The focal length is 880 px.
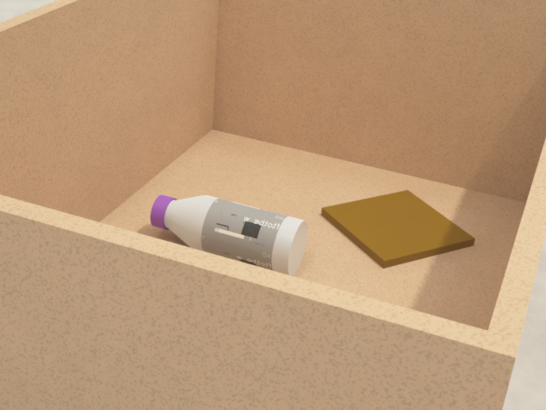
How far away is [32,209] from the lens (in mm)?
403

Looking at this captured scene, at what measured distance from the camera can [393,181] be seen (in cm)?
95.3

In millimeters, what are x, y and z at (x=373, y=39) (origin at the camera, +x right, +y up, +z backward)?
(104, 172, -917)

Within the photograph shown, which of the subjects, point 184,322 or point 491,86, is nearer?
point 184,322

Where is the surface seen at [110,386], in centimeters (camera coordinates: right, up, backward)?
(-7.8, -8.7, -42.2)

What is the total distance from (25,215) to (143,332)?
0.245ft

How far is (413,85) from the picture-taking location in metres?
0.923

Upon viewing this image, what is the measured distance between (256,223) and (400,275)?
140 mm

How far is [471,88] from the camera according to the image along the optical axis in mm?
901

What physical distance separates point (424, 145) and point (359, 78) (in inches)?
3.93

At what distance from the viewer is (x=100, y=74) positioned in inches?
30.02

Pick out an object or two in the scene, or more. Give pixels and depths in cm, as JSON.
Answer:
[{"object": "bottle", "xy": [234, 231], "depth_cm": 75.6}, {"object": "tile", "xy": [396, 228], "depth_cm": 84.5}]

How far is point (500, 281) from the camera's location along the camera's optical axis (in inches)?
31.07

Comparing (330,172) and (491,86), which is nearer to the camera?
(491,86)

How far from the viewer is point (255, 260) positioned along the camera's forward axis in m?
0.759

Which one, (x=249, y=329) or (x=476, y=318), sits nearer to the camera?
(x=249, y=329)

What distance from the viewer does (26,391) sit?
446 millimetres

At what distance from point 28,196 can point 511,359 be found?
1.545 ft
